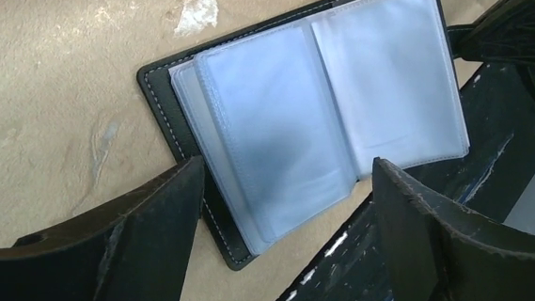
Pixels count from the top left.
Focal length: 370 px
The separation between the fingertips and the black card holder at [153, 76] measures 2.6 inches.
